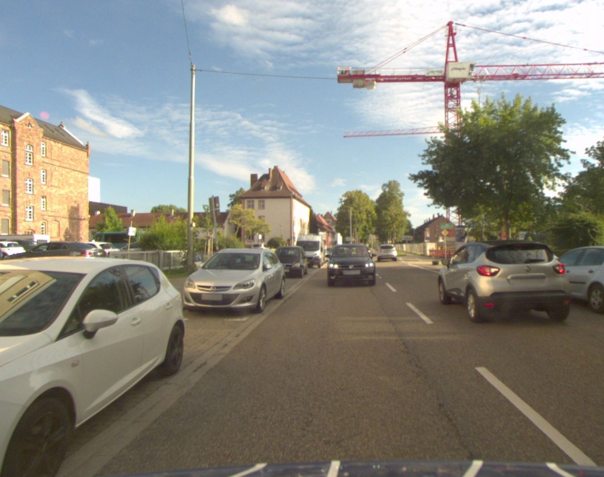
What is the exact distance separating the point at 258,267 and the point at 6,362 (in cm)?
766

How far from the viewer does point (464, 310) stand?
9.28m

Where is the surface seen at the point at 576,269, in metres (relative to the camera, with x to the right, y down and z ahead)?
(4.18, 0.47, 5.99)

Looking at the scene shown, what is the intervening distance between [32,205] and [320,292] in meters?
59.5

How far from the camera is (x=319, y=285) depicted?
17.6 meters

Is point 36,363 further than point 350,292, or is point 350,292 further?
point 350,292

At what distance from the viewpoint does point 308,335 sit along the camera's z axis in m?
7.86

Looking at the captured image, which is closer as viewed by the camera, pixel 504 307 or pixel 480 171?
pixel 504 307

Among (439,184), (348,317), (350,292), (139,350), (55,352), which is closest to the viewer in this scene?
(55,352)

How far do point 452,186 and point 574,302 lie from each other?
67.9 feet

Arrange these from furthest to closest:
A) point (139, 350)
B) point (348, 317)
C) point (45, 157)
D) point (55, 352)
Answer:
point (45, 157)
point (348, 317)
point (139, 350)
point (55, 352)

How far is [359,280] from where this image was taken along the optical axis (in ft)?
60.3

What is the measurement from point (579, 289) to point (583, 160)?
1303 cm

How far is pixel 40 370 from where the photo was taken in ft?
9.68

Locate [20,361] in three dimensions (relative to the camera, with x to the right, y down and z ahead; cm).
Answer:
(-186, 83, 296)

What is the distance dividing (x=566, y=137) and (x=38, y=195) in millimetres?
64441

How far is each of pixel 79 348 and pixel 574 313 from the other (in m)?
6.42

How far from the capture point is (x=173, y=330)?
5.14 meters

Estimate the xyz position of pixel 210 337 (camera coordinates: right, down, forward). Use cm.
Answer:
(-166, 185, 794)

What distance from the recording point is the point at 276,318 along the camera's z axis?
984cm

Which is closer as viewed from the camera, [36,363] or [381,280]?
[36,363]

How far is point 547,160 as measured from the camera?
24.2 m

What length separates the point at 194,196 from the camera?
21.1 metres
